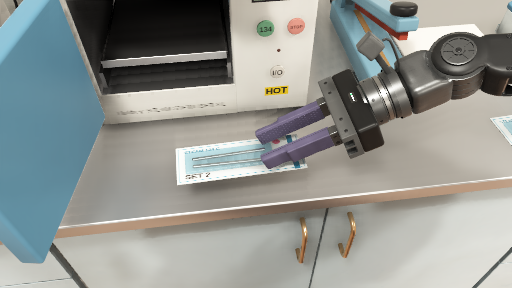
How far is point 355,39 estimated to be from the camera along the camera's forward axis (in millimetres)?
771

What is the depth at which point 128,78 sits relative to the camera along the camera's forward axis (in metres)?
0.665

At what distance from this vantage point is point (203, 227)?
2.190 ft

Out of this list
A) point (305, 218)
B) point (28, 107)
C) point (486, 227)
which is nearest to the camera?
point (28, 107)

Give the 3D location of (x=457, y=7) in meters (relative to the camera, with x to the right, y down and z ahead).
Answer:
(0.471, -0.319, 0.942)

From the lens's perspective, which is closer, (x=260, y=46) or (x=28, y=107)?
(x=28, y=107)

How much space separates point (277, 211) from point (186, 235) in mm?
178

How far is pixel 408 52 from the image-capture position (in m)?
0.742

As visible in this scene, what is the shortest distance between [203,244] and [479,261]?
25.70 inches

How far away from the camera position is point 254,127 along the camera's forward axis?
2.252ft

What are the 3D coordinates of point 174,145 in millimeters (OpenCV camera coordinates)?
(-133, 2, 660)

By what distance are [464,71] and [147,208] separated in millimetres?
450

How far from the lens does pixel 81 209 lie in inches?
22.81

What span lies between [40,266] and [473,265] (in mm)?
917

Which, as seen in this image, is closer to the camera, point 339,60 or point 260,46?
point 260,46

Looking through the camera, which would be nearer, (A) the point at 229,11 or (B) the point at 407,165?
(A) the point at 229,11

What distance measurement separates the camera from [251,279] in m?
0.845

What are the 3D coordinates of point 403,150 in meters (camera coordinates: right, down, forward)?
(0.238, 0.010, 0.650)

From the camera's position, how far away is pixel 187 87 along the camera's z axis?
2.130ft

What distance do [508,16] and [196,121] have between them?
26.28 inches

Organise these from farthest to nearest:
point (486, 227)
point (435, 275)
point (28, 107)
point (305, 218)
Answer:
point (435, 275) → point (486, 227) → point (305, 218) → point (28, 107)

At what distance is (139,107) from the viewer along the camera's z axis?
0.664 meters

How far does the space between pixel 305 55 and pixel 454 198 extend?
36.2 cm
